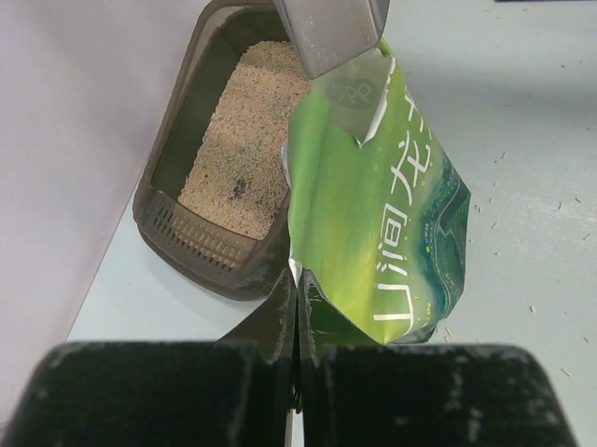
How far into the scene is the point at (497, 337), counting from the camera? 357 mm
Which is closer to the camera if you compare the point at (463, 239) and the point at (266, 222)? the point at (463, 239)
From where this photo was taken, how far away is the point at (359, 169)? 191 mm
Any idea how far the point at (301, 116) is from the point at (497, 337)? 317 mm
